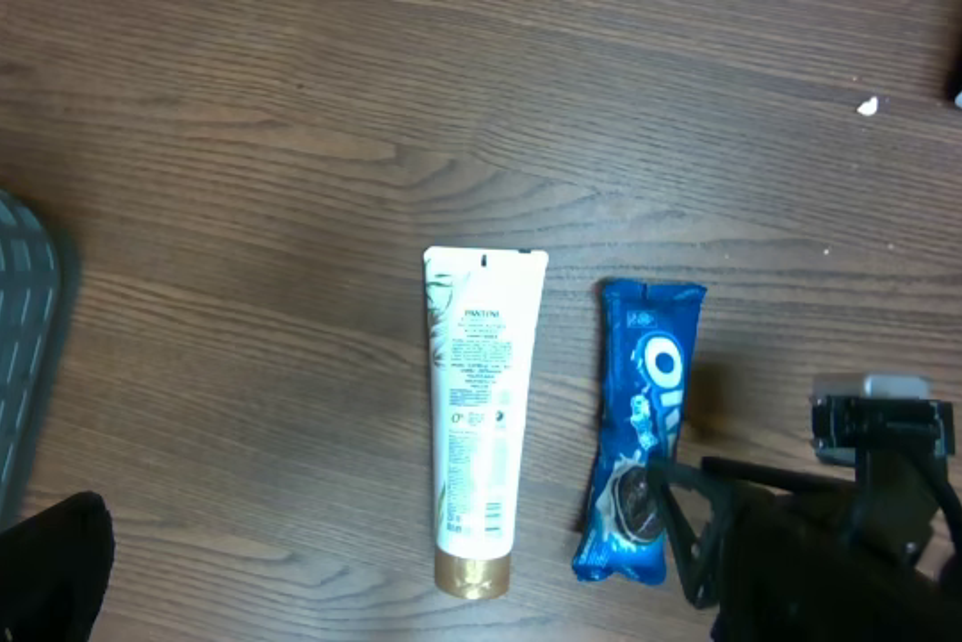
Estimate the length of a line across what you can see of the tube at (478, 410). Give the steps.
Physical size ≈ 21.8 cm
Opposite edges: (471, 600), (485, 249)
Apparent size = √((485 − 471)² + (600 − 249)²) = 351 px
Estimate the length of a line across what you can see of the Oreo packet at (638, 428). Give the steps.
Physical size ≈ 17.9 cm
Opposite edges: (623, 574), (653, 285)
Apparent size = √((653 − 623)² + (574 − 285)²) = 291 px
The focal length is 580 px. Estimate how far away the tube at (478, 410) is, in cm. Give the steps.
Distance = focal length × physical size / apparent size = 580 × 21.8 / 351 = 36.0 cm
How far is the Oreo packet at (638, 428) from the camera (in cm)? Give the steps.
Distance = focal length × physical size / apparent size = 580 × 17.9 / 291 = 35.7 cm
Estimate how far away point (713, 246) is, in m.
0.364
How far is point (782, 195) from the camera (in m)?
0.358
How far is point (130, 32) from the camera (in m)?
0.379
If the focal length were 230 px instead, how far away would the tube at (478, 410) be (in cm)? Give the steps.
Distance = focal length × physical size / apparent size = 230 × 21.8 / 351 = 14.3 cm
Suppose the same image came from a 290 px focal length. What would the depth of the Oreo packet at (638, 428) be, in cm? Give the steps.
Distance = focal length × physical size / apparent size = 290 × 17.9 / 291 = 17.8 cm
